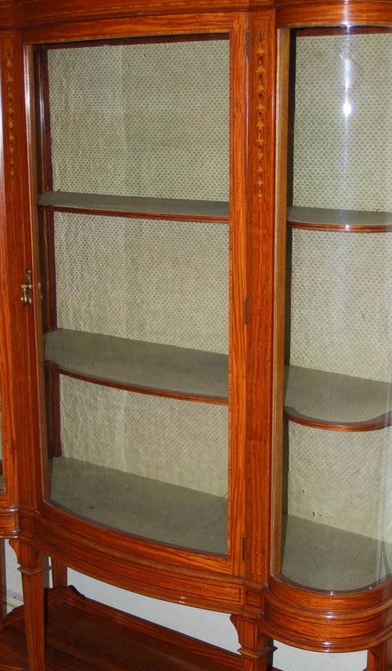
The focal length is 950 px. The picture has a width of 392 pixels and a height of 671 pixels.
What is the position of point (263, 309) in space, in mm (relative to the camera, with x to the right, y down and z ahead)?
(122, -47, 1737)

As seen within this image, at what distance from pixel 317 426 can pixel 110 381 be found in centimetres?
54

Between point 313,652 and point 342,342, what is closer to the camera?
point 342,342

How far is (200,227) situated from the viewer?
1.93 meters

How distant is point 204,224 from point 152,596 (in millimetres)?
772

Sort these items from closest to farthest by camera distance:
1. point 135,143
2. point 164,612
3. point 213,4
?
point 213,4 < point 135,143 < point 164,612

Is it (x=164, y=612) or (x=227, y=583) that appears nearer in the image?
(x=227, y=583)

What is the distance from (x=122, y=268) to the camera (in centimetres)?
210

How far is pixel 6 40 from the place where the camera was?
2.06 meters

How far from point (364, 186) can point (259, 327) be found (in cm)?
31

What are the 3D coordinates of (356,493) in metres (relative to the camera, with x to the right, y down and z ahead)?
(0.31, 0.30, 1.80)

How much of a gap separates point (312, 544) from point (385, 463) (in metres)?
0.22

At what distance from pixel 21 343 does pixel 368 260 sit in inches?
34.1

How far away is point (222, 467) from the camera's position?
1917 mm

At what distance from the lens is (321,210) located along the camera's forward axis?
170cm

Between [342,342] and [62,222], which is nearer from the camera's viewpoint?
[342,342]

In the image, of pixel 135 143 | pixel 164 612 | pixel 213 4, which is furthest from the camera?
pixel 164 612

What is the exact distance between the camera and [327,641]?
172cm

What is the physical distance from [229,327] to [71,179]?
557 mm

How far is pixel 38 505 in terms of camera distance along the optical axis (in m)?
2.21

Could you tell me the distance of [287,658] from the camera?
2.28 meters

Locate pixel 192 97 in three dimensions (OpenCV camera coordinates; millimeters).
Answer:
(-6, -459, 1873)

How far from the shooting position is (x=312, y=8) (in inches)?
61.3
